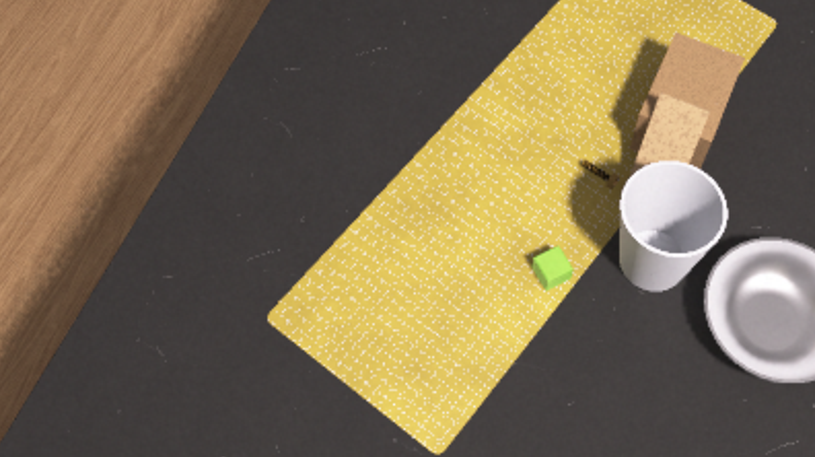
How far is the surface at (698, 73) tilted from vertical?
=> 90°
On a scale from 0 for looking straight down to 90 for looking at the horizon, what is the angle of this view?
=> 25°
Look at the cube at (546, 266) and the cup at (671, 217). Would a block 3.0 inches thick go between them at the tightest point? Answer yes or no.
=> No
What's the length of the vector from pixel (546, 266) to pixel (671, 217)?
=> 4.9 inches
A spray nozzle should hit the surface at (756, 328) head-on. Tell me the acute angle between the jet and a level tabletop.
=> 90°
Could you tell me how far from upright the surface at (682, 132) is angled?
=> 31°
